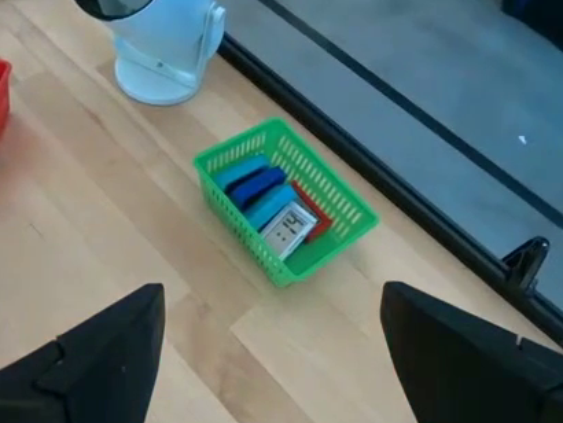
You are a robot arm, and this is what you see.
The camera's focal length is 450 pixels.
**Question:** In this image, how far are the gripper's fingertips from the blue block @ x=256, y=162?
**Answer:** 0.353 m, roughly.

**Question:** If we only count the gripper's forward direction, how far is the green basket @ x=271, y=139 from the fingertips?
**Answer:** 0.379 m in the pointing direction.

**Question:** Verify: TCP axis passes within 0.045 m of the green basket @ x=271, y=139.
**Answer:** yes

